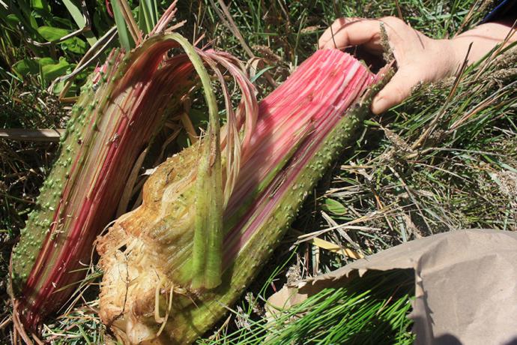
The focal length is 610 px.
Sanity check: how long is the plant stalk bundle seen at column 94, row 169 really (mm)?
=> 390 millimetres
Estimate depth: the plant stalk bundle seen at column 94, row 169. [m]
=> 0.737 metres
